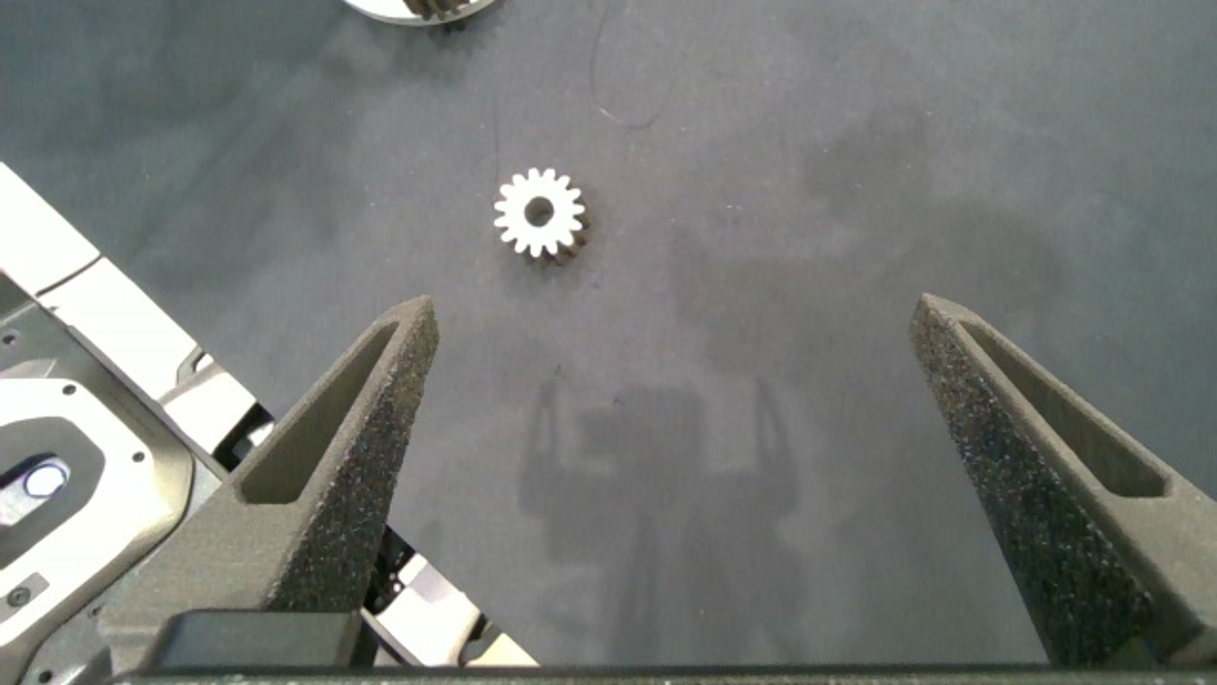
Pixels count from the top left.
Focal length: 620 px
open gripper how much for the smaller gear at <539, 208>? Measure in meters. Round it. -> Around 0.04 m across.
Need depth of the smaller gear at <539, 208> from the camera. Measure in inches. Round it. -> Estimated at 12 in.
